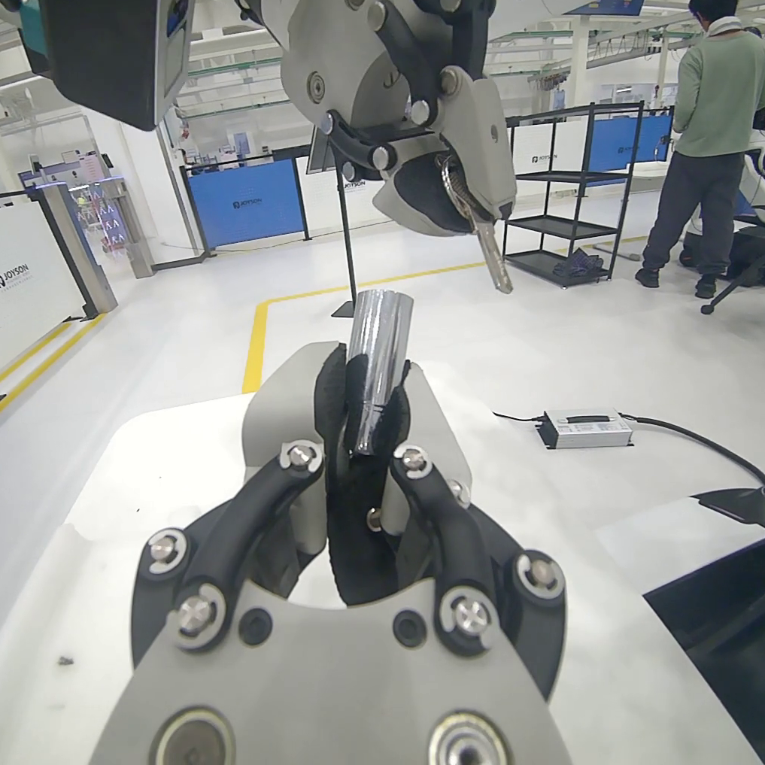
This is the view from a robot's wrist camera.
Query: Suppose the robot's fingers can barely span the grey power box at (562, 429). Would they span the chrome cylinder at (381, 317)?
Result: yes
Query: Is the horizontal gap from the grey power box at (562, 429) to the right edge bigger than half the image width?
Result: no
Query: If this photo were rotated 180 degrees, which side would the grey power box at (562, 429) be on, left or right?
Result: left
